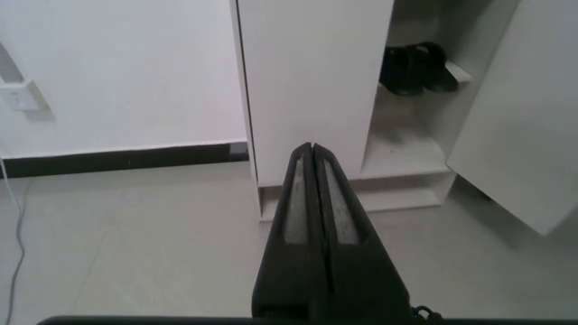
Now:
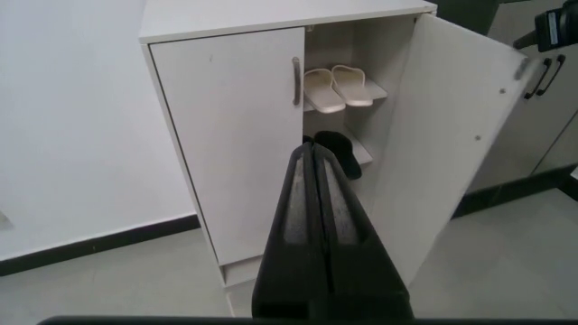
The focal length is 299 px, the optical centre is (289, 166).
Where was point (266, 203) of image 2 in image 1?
[331, 97]
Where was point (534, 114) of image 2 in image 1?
out of view
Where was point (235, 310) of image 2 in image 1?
hidden
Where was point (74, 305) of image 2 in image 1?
[99, 214]
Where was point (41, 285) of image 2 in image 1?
[72, 190]
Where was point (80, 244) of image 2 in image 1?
[116, 155]
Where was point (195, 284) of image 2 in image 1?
[228, 214]
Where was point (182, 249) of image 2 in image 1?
[220, 179]
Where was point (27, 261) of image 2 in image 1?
[63, 164]
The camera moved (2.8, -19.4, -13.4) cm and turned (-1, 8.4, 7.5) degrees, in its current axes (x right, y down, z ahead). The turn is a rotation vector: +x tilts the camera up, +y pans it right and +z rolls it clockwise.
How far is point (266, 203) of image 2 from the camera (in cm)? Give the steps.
Same point in image 1: (331, 97)
Lens distortion: small
Corrected for the turn = (331, 97) rotated by (1, -8.4, -7.5) degrees = (277, 90)
Disparity in y = 90 − 203 = -113 px
Pixels from centre = 90 − 166 = -76 px
Depth = (focal length × move down − pixels from centre × move ahead) / disparity = (299 × (-19.4) − (-76) × (-13.4)) / (-113) = (-5800.6 − 1018.4) / (-113) = -6819 / (-113) = 60.3 cm
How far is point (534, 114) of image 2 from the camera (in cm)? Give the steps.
Same point in image 1: out of view, so can't triangulate
Depth by eye ≈ 72.2 cm
